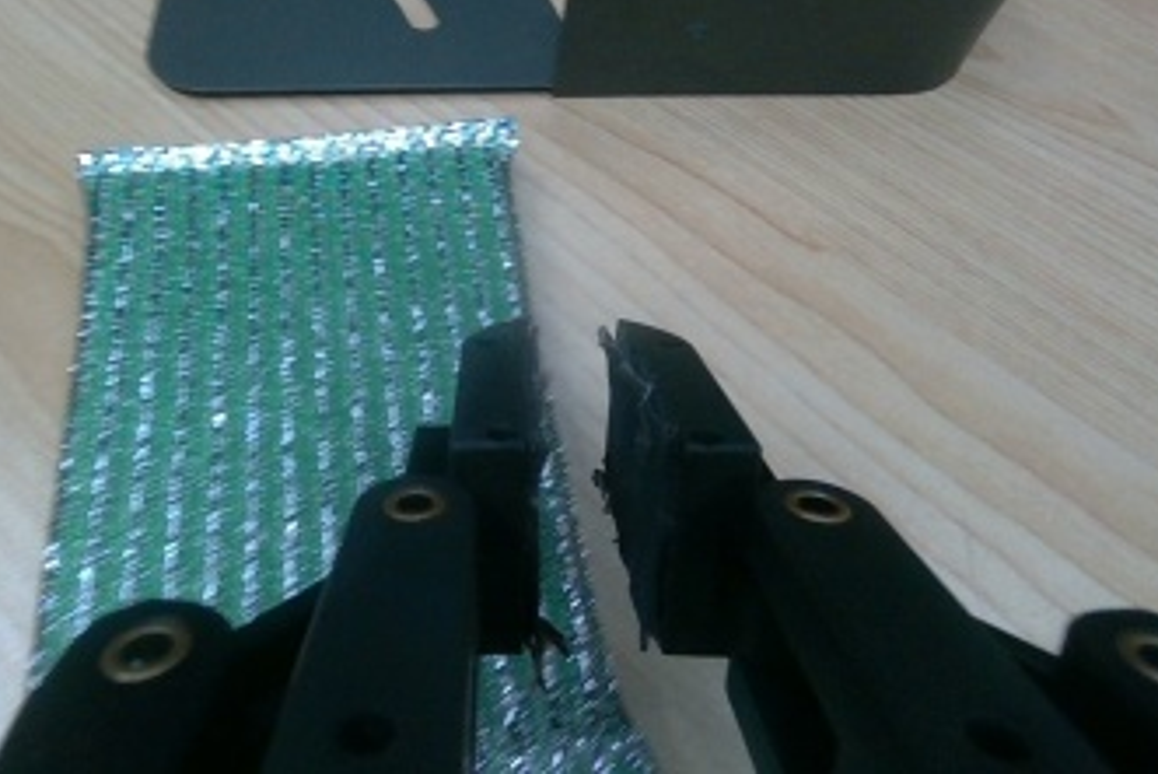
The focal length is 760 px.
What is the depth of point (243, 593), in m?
0.111
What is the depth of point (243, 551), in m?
0.122
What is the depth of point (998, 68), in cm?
20.8
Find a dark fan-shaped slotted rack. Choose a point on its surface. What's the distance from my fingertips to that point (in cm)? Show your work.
Where the fingertips would meet: pixel (555, 397), depth ≈ 11.2 cm
Dark fan-shaped slotted rack: pixel (579, 15), depth ≈ 17.2 cm
Ahead = object depth - fingertip depth = 17.2 - 11.2 = 6.0 cm
Right of the fingertips ≈ 1.0 cm
Down from the fingertips ≈ -8.3 cm
Total distance = sqrt(ahead^2 + right^2 + down^2) = sqrt(6.0^2 + 1.0^2 + (-8.3)^2) = 10.3 cm
